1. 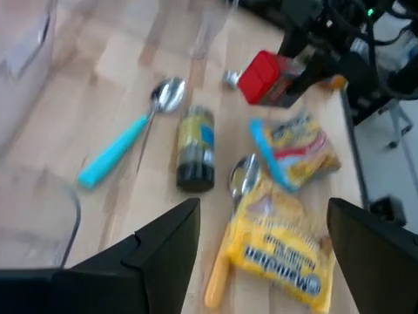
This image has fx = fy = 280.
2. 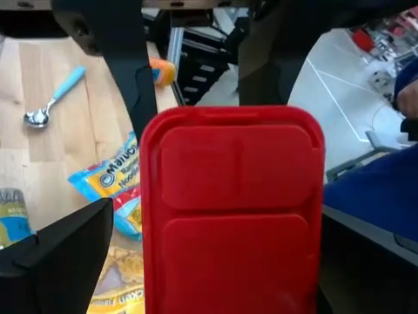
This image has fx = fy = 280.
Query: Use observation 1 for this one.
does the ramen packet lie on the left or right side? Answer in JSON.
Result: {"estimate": "right"}
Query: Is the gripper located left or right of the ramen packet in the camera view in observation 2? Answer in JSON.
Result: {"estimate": "right"}
